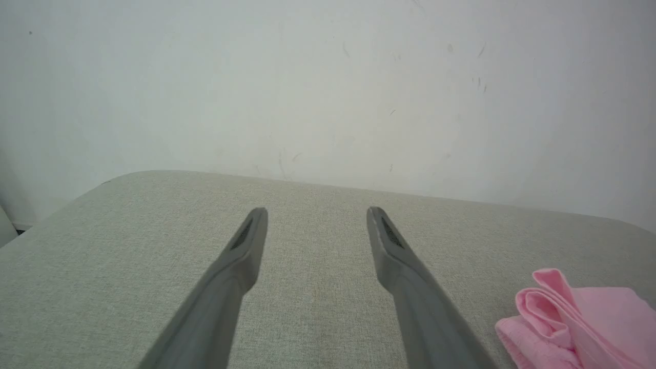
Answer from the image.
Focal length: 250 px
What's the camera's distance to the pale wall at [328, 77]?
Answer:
Roughly 51.5 cm.
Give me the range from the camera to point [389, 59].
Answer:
Point [389, 59] sits about 49.6 cm away.
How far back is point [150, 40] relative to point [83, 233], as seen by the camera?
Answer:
That's about 19.7 cm.
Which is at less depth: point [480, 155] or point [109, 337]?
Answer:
Should be point [109, 337].
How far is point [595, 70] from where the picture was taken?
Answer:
Estimated at 49.5 cm.
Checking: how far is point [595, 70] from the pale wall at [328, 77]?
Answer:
approx 55.7 cm
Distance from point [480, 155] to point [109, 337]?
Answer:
Around 68.5 cm, point to point.
